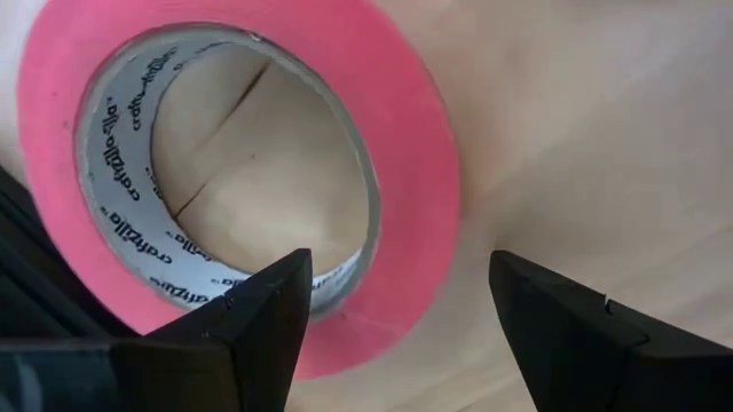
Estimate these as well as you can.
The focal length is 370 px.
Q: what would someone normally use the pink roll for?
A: sticking or marking things
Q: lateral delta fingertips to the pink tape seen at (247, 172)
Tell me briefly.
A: It's 4.9 cm left.
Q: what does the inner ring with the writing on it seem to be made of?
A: it looks like cardboard with a printed surface.
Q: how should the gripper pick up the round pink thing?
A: put one finger inside the hole and the other outside, then pinch the ring gently.
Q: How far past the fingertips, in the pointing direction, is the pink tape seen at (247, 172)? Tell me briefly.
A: I'd say 1.9 cm.
